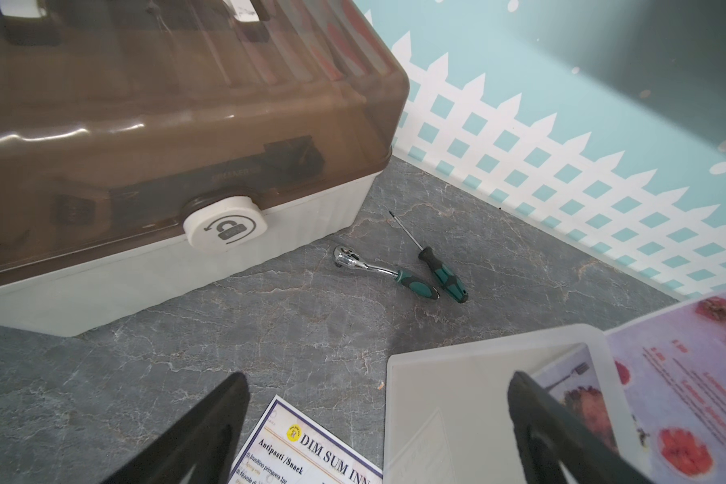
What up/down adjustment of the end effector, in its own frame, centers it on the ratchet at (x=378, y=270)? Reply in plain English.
The gripper's vertical error to the ratchet at (x=378, y=270), expressed in its own frame, is 0.11 m down.
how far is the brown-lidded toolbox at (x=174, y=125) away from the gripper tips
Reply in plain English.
It measures 0.15 m.
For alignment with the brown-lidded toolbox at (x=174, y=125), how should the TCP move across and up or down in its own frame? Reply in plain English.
Go 0.10 m to the left and 0.07 m up.
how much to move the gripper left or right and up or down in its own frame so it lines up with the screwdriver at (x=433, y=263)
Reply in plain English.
To center the screwdriver at (x=433, y=263) on the tool axis, the gripper moves 0.08 m to the right and 0.12 m down.
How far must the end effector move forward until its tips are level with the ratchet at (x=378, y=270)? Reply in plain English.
Close to 0.24 m.
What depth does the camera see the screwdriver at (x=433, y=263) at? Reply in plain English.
The screwdriver at (x=433, y=263) sits about 0.38 m away.
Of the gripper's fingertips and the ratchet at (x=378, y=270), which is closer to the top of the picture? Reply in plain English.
The ratchet at (x=378, y=270) is nearer the top of the picture than the gripper's fingertips.
